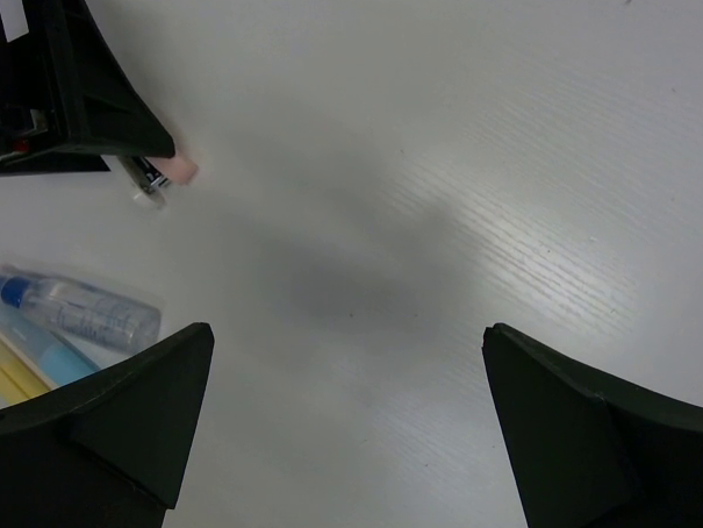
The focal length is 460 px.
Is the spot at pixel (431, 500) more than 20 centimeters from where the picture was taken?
Yes.
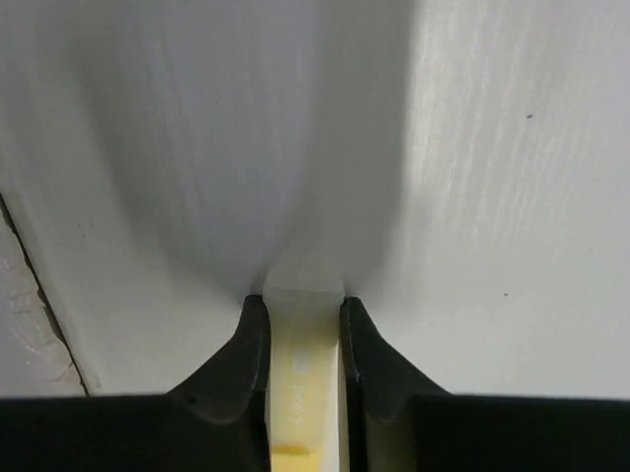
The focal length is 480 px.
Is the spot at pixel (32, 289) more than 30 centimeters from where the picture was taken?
No.
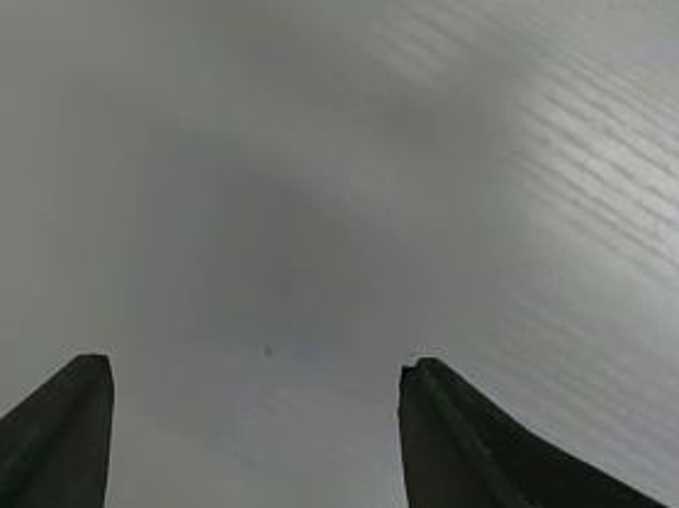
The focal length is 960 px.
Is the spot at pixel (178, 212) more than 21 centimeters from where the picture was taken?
Yes.
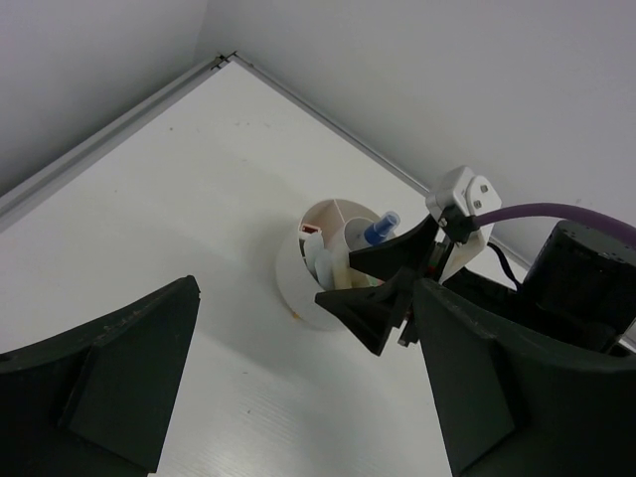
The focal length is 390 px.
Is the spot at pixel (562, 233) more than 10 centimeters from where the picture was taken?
Yes.
